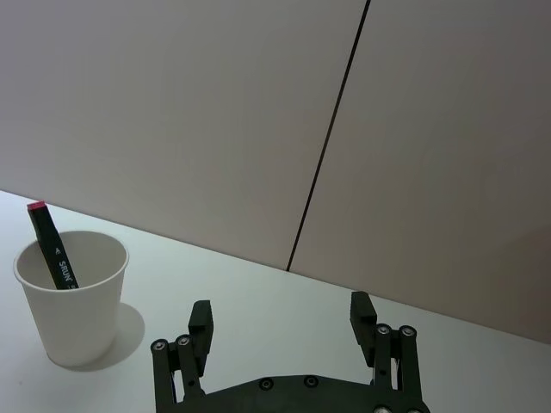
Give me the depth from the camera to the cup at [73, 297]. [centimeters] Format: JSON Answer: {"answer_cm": 27.0}
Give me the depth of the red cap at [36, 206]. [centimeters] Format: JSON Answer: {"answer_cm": 29.7}
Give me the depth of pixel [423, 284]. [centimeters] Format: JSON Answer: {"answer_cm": 49.7}
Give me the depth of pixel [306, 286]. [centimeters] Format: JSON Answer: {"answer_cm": 50.8}
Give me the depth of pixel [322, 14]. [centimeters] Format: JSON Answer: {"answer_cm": 36.4}
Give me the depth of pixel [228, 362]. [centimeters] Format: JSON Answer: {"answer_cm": 37.0}
